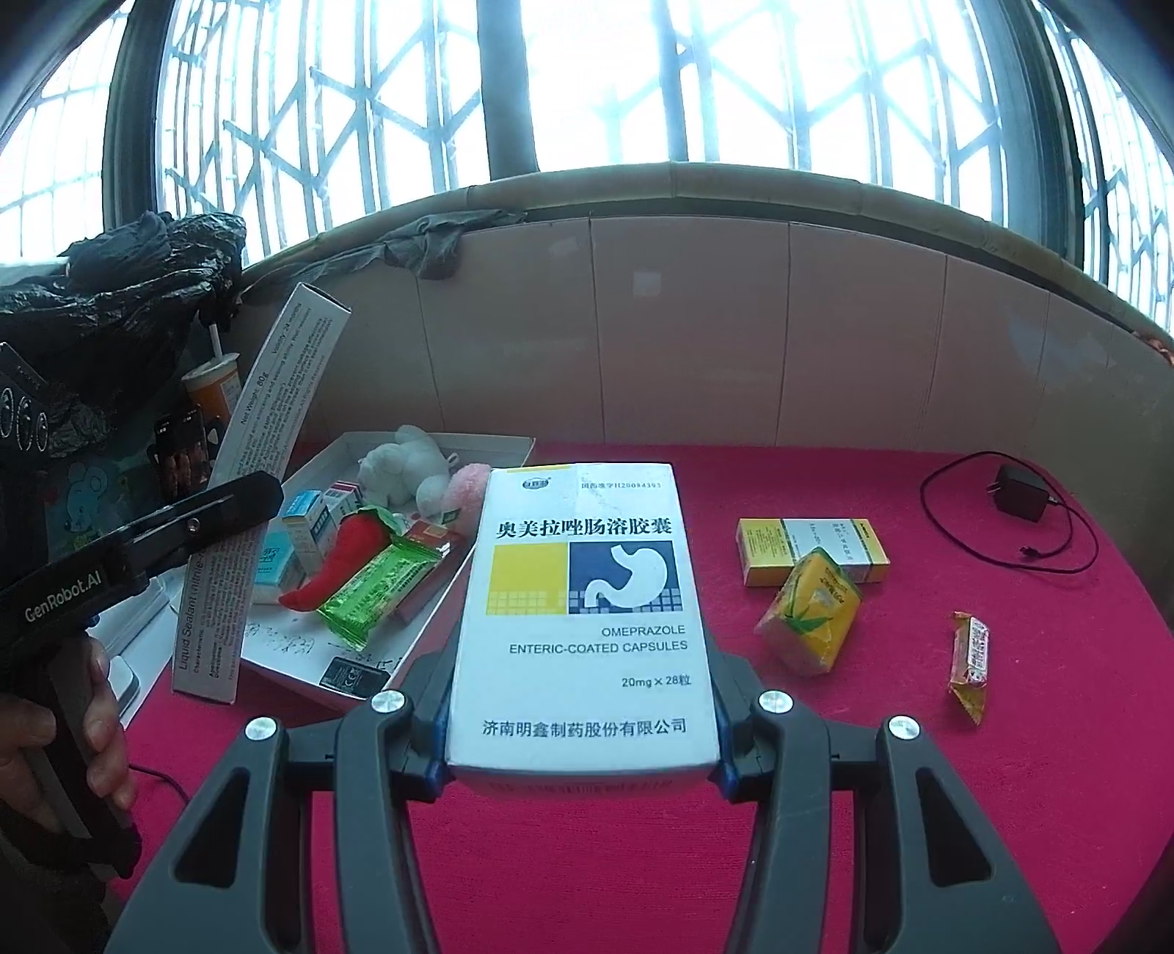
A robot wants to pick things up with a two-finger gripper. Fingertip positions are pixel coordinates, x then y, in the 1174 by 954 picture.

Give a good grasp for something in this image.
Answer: [[765, 595], [860, 641]]

